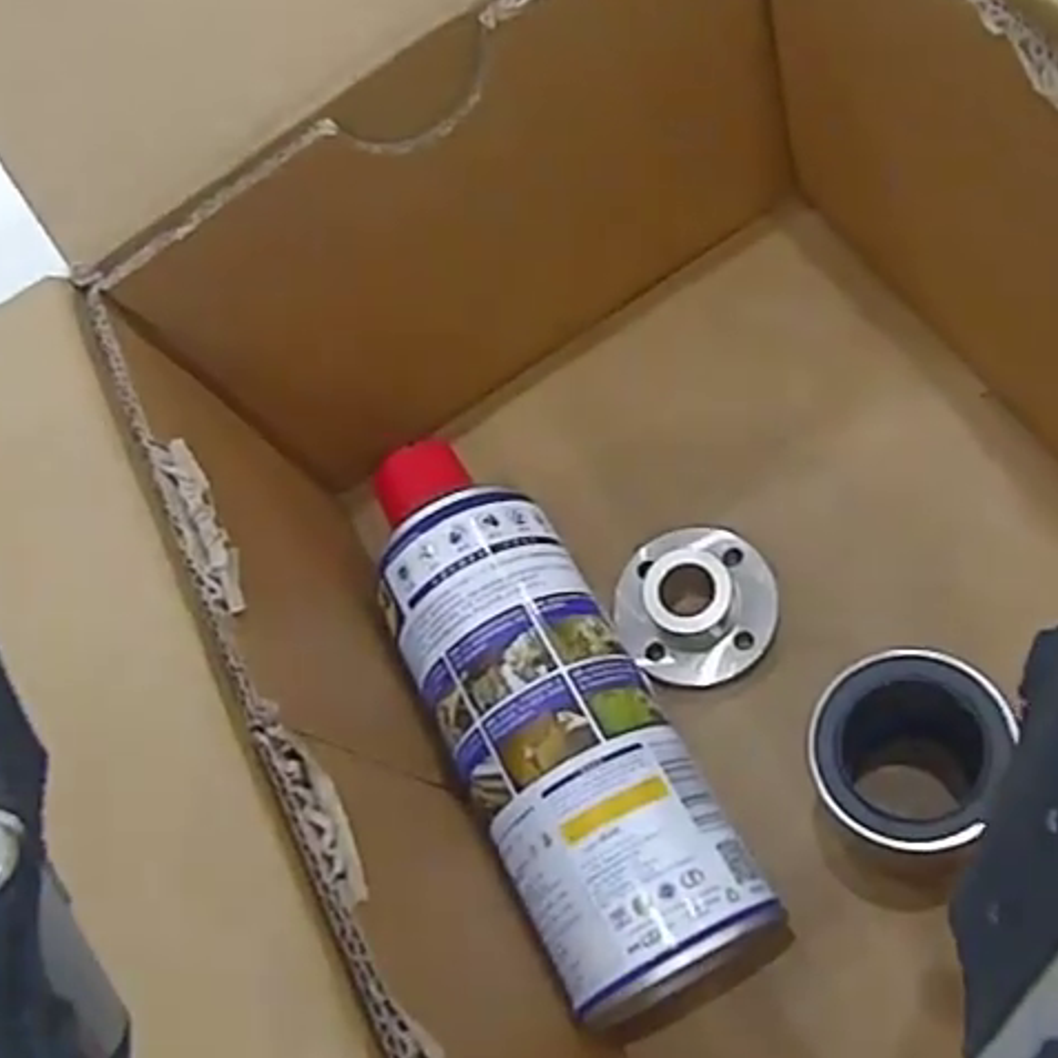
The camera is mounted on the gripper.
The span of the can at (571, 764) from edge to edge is 2.5 inches.
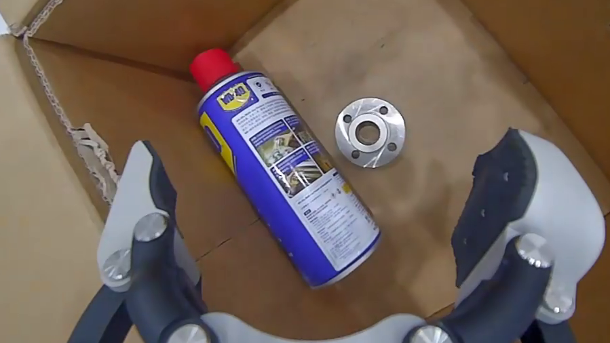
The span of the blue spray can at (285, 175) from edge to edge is 2.5 inches.
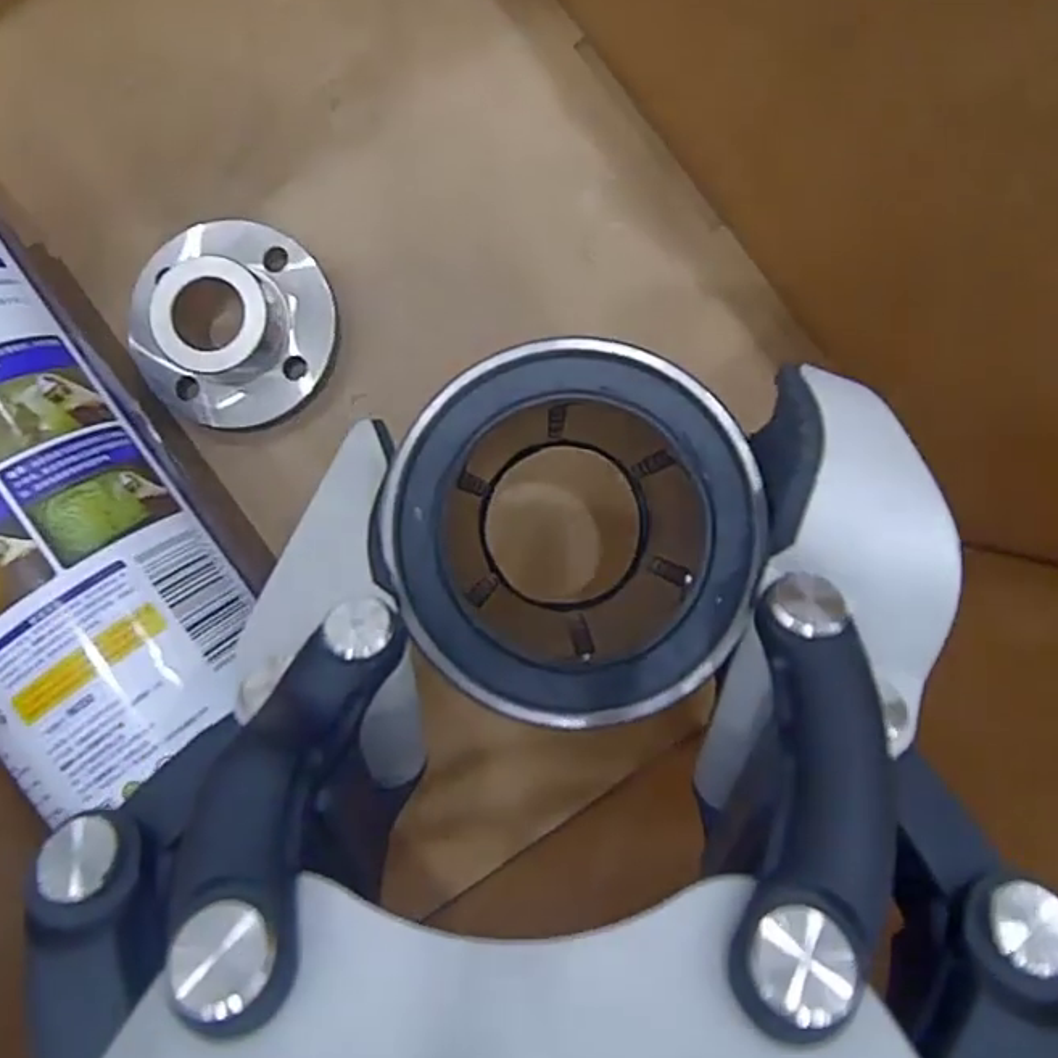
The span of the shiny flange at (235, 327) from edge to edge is 2.2 inches.
